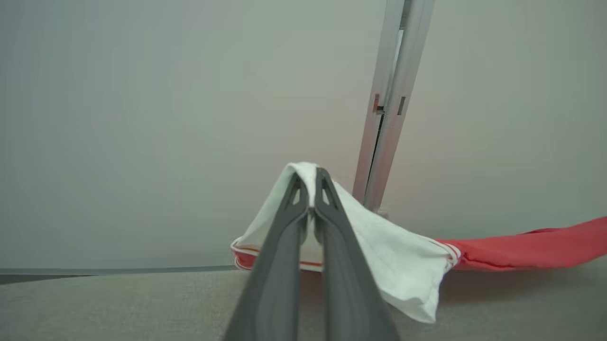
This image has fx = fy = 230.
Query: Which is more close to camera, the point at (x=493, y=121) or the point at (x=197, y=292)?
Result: The point at (x=197, y=292)
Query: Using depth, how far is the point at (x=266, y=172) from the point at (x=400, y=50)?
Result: 0.325 m
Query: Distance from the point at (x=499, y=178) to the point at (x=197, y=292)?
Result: 0.639 m
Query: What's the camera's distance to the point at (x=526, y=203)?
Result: 0.561 m
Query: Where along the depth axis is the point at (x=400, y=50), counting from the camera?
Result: 0.389 m
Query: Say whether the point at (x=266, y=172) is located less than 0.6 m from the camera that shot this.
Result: Yes
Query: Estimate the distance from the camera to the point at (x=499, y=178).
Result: 0.518 m
